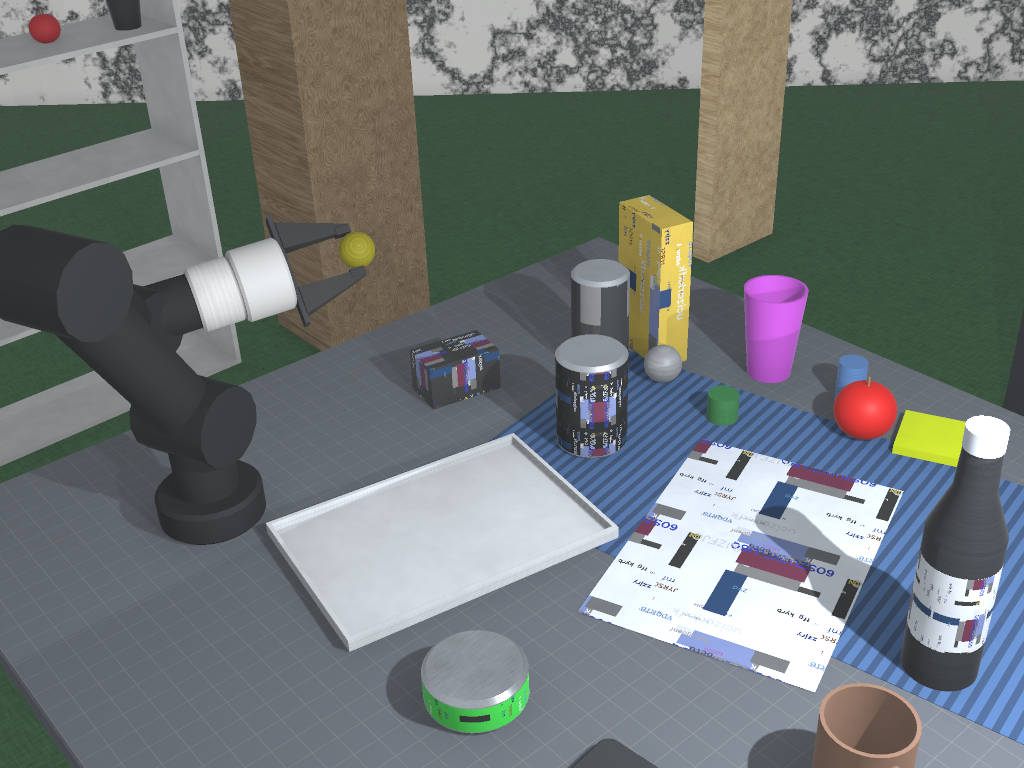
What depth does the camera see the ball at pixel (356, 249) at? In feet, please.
It's roughly 4.2 feet from the lens.
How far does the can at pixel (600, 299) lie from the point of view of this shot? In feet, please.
Approximately 4.3 feet.
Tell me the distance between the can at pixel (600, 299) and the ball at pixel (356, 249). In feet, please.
0.9 feet
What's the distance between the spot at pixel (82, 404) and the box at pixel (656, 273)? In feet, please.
It comes to 6.0 feet.
